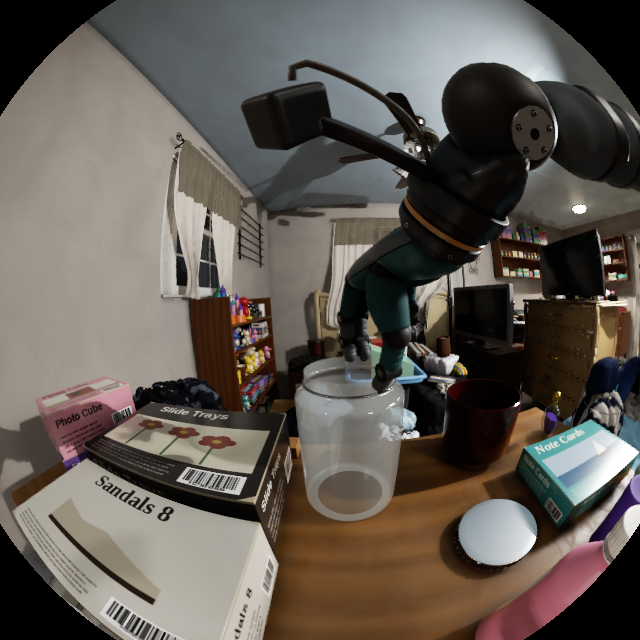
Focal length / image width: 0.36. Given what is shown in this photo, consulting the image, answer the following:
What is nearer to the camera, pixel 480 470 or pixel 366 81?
pixel 480 470

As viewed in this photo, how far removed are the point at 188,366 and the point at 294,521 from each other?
1.32 m

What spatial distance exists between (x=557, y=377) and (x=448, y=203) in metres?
2.07

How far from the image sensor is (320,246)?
10.106 ft

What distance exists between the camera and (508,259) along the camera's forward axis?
9.180 ft

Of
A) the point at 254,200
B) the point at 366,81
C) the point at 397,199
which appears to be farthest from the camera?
the point at 397,199

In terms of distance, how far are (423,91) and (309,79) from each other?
2.468 ft

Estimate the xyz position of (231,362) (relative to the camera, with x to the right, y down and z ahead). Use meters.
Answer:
(-0.545, 0.262, 1.322)

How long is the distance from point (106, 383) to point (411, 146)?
1852mm

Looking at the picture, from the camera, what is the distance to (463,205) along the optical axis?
0.265ft

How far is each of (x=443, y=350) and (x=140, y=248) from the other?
6.738 ft

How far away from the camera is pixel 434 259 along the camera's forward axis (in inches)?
4.75

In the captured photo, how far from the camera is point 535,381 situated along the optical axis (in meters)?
1.32

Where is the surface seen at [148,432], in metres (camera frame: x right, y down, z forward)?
(-0.269, 0.177, 0.257)

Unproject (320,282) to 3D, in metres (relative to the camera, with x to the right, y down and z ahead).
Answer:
(0.007, -0.517, 3.124)

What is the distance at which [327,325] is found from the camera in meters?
3.03

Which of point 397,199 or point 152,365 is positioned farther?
point 397,199

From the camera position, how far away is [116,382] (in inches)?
12.94

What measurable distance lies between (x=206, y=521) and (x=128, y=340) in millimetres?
1031

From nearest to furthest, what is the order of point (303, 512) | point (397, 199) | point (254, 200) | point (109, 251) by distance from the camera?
1. point (303, 512)
2. point (109, 251)
3. point (254, 200)
4. point (397, 199)

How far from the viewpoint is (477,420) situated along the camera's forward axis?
0.27m

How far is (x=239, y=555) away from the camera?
0.11 metres

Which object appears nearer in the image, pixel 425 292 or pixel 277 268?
pixel 425 292
